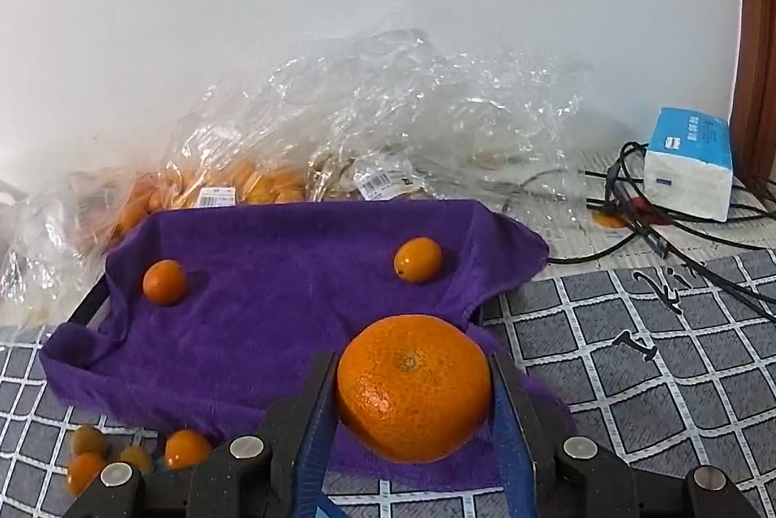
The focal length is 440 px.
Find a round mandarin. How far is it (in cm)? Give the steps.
Pixel: (414, 385)
Endpoints: (335, 389), (491, 389)
Size in the image = 491 − 335 = 156 px
Physical size ≈ 3.8 cm
Distance = focal length × physical size / size in the image = 440 × 3.8 / 156 = 10.7 cm
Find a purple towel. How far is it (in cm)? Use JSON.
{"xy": [276, 323], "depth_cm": 30.6}
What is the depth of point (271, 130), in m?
0.437
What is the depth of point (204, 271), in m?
0.364
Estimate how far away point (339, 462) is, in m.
0.213
